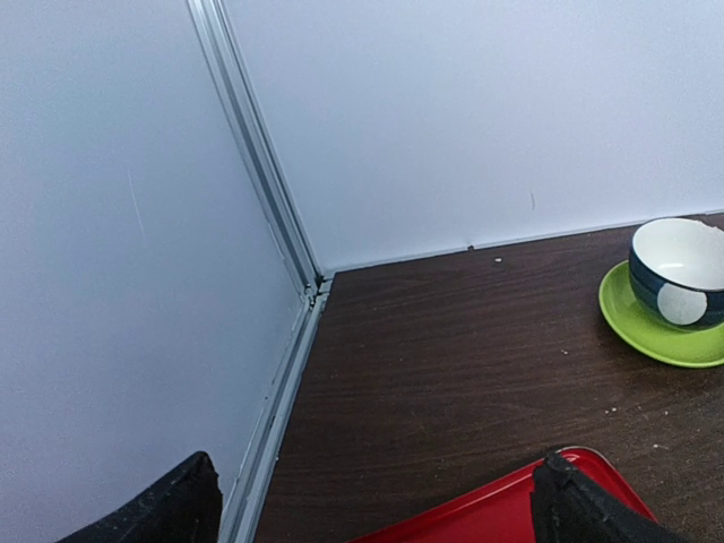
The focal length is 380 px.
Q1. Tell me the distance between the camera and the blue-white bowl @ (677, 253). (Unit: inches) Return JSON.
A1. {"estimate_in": 10.8}

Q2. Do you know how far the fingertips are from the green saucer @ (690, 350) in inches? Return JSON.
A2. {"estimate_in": 11.4}

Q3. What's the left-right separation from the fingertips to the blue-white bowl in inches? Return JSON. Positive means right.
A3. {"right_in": 11.1}

